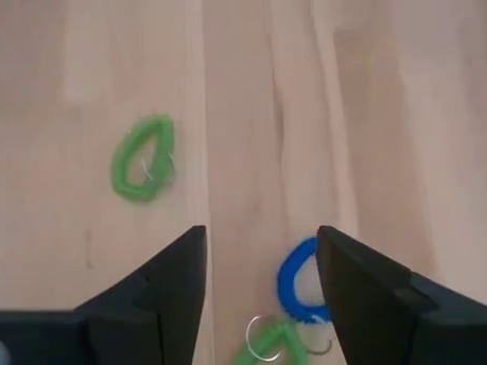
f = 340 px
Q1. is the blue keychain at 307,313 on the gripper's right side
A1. Yep.

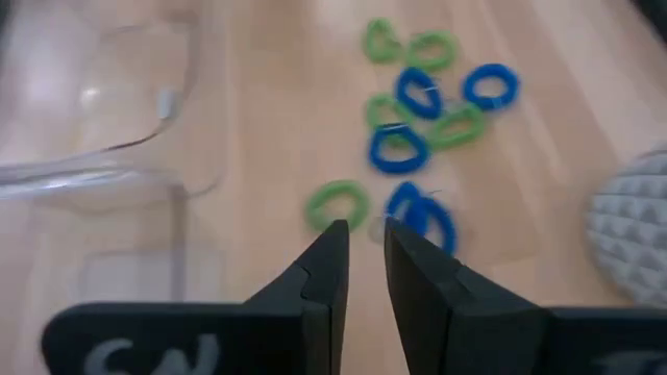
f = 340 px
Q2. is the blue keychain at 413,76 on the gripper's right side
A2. Yep.

